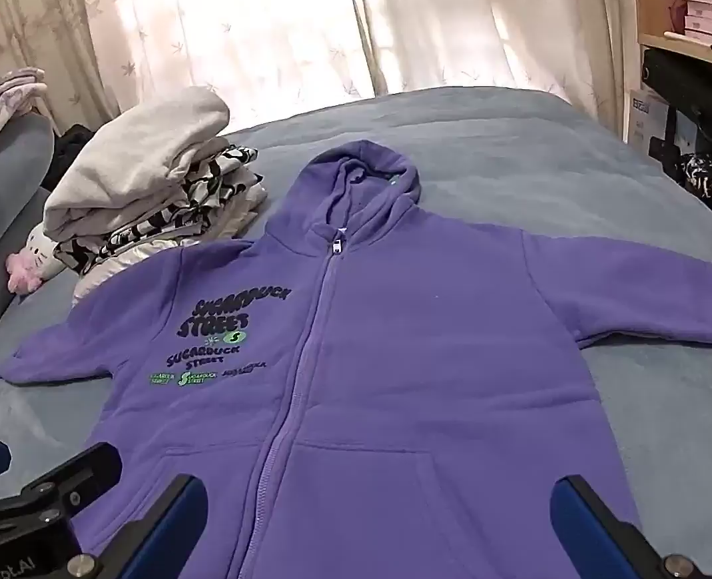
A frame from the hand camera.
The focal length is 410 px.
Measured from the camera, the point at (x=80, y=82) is 1.244 metres away.
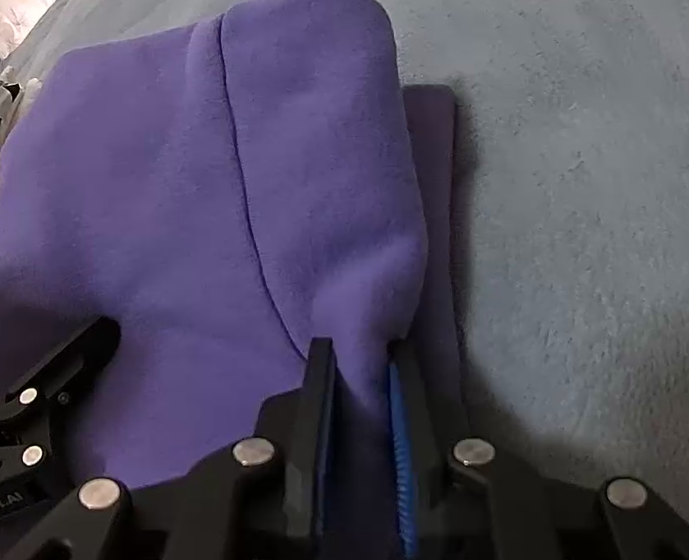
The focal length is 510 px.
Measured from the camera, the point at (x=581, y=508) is 0.066 metres away.
